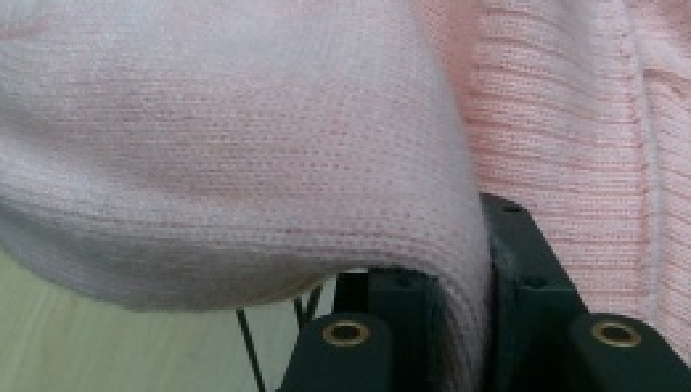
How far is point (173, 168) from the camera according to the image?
81 millimetres

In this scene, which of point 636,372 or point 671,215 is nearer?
point 636,372

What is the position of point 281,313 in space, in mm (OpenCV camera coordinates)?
(-36, 68, 336)

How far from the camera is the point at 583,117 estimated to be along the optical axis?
0.120 m

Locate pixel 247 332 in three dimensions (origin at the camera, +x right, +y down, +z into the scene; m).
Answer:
(-0.056, 0.078, 0.334)

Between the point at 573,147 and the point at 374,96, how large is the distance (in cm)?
5.4

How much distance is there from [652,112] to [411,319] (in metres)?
0.092

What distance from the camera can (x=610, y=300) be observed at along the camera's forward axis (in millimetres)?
115

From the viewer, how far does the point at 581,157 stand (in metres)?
0.118

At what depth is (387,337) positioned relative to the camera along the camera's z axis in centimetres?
6.9

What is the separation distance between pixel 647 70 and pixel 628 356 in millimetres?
100

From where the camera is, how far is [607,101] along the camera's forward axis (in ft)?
0.412

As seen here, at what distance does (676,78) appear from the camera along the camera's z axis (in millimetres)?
134

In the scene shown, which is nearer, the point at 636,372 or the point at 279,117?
the point at 636,372

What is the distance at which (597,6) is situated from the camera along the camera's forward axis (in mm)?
137

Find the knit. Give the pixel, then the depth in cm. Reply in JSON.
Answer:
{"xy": [231, 115], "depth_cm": 8.1}

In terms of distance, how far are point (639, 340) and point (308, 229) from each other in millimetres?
43

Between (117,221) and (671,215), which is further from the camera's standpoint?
(671,215)
